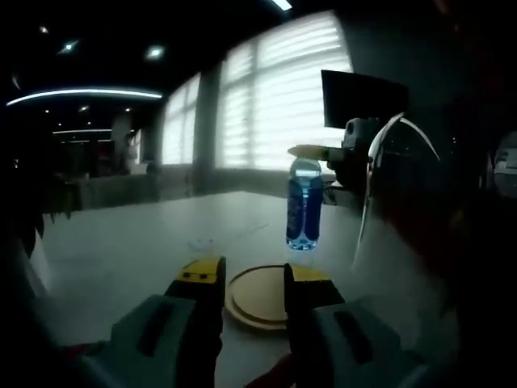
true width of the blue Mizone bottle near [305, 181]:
62 mm
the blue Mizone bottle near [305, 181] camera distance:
296 mm
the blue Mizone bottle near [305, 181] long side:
170 mm
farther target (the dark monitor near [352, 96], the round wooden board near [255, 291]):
the dark monitor
